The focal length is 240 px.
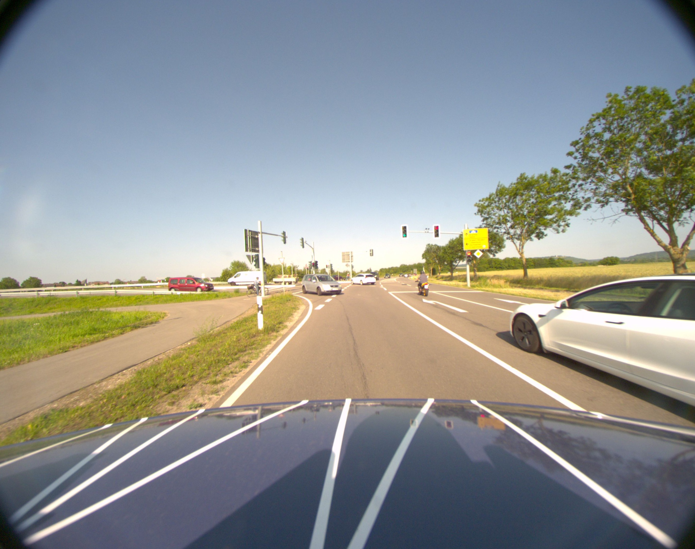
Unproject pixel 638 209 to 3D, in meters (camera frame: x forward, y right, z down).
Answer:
(15.49, 18.36, -4.30)

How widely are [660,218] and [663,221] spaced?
1.37 m

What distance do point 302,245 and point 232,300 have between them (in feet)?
40.8

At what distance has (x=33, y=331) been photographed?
10.3 m

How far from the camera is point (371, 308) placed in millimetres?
11543

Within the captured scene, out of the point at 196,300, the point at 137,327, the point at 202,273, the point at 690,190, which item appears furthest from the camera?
the point at 202,273

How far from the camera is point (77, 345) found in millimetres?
7537

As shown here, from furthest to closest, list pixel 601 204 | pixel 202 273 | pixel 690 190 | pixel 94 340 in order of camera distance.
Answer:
pixel 202 273 → pixel 601 204 → pixel 690 190 → pixel 94 340

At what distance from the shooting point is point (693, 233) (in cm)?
1423

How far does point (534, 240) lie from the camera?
31.4 meters

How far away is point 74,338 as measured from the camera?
27.4 feet

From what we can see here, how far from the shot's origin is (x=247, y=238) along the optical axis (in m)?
18.8

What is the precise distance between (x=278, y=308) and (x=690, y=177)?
68.5 feet

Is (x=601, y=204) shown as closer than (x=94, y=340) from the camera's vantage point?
No

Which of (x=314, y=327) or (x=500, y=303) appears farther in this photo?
(x=500, y=303)

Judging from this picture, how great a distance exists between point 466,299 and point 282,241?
18.6 metres

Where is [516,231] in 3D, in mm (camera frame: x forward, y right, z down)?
(29357, 20188, -5479)

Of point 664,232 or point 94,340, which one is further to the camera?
point 664,232

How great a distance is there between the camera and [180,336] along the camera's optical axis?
26.5 ft

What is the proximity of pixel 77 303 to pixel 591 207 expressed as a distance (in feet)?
148

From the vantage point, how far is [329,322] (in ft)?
28.2

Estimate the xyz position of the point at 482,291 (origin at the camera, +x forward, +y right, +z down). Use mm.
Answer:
(19851, 10837, 1145)

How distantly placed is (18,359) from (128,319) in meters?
6.41
